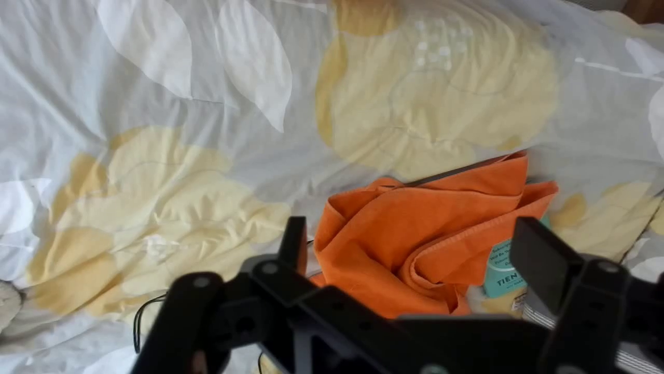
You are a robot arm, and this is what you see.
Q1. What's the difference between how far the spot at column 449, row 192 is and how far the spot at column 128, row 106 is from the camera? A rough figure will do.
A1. by 4 inches

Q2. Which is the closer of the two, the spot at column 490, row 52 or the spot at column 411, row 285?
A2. The spot at column 490, row 52, I think.

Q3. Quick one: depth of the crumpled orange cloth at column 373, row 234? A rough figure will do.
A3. The camera is 26 inches from the crumpled orange cloth at column 373, row 234.

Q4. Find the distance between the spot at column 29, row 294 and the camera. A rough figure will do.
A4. 26 inches from the camera.

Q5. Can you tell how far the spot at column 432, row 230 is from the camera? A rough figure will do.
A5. I'd estimate 26 inches.

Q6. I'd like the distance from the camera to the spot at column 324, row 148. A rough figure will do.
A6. That's 24 inches.

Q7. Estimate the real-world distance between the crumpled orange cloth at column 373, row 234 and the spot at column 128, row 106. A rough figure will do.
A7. They're about 17 inches apart.

